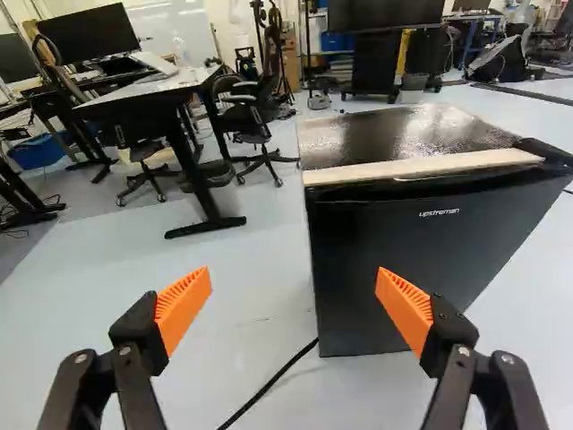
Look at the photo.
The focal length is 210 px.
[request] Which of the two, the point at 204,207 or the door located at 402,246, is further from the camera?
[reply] The point at 204,207.
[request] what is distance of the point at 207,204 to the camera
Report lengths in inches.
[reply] 49in.
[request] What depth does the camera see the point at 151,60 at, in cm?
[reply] 143cm.
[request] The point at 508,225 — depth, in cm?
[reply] 41cm.
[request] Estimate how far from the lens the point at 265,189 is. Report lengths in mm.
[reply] 1805mm.
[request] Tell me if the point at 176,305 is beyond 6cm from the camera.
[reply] Yep.
